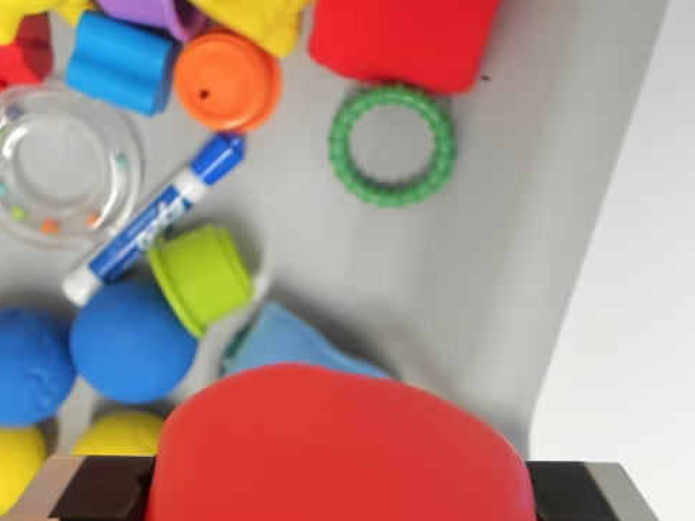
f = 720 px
Distance of the surface at (424, 317) from the lens?
1: 78.6 cm
2: 39.0 cm
2
Measure how far the surface at (538, 329) and the surface at (267, 52) are from each other.
1: 18.4 cm
2: 31.3 cm
1
Distance from camera to the surface at (538, 329): does it exceed 84 cm?
1: No
2: Yes
1
Tell me the distance from the viewpoint to the surface at (508, 14).
1: 34.5 cm
2: 17.0 cm
3: 69.9 cm
1
Let me know the depth of the surface at (267, 52).
1: 274.3 cm
2: 34.9 cm
3: 138.0 cm
4: 69.4 cm
2
I want to know how far the surface at (394, 207) is from the camera.
1: 133.0 cm
2: 248.5 cm
3: 71.2 cm
4: 38.1 cm
4
I'd like the distance from the camera to the surface at (80, 356).
1: 17.4 cm
2: 35.3 cm
2
